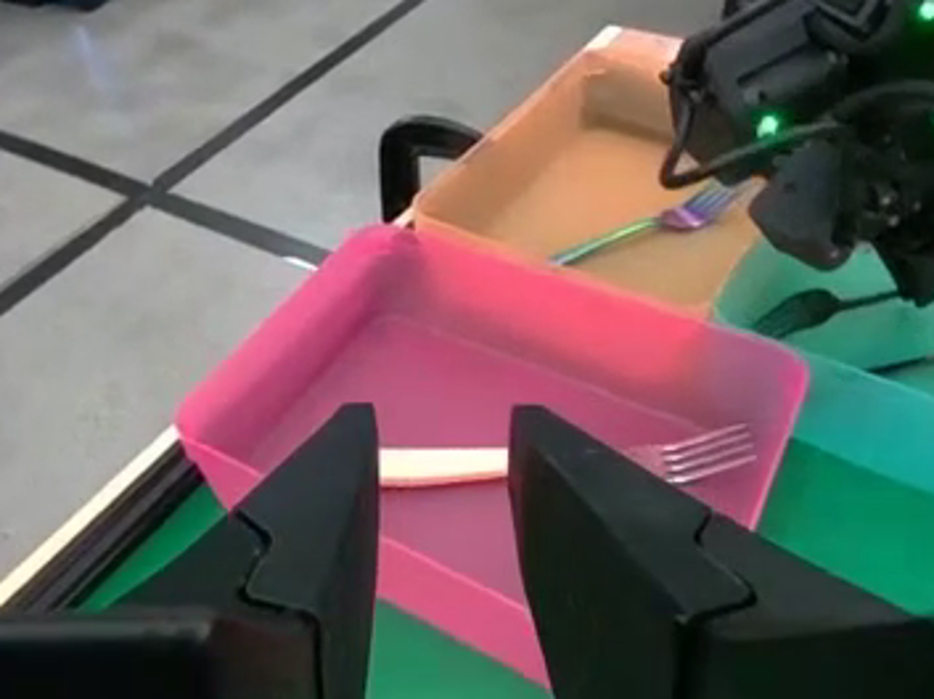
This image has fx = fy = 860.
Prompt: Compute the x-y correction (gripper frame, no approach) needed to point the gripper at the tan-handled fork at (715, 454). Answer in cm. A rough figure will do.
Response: Move 17 centimeters right and 17 centimeters down.

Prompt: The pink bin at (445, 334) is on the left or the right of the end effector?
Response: Easy: right.

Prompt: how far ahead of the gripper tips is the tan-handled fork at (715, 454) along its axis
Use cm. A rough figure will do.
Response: About 29 centimeters, forward only.

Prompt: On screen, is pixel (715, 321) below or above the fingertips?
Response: In the photo, pixel (715, 321) is above the fingertips.

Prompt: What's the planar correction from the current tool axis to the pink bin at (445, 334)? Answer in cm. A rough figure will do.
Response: The gripper should go 4 centimeters right and 15 centimeters down.

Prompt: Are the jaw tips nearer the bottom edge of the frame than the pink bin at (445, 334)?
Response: Yes.

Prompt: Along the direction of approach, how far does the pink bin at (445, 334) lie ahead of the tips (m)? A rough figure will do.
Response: I'd say 0.39 meters.

